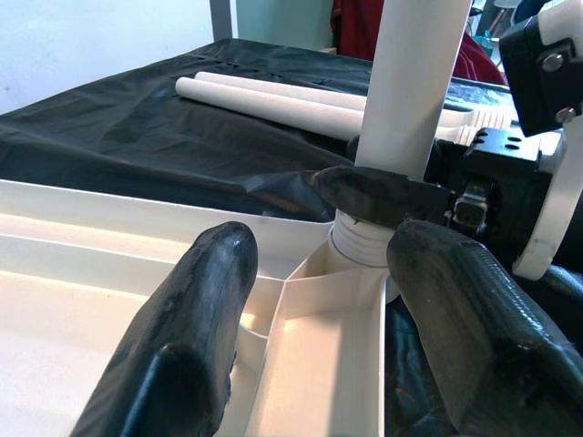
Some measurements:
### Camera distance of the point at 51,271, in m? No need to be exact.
0.22 metres

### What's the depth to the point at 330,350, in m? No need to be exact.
0.19 metres

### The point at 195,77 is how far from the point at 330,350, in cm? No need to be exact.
49 centimetres

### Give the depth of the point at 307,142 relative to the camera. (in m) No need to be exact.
0.42 metres

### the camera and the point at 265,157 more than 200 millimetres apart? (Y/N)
Y

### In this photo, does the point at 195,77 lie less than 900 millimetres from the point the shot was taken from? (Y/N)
Y

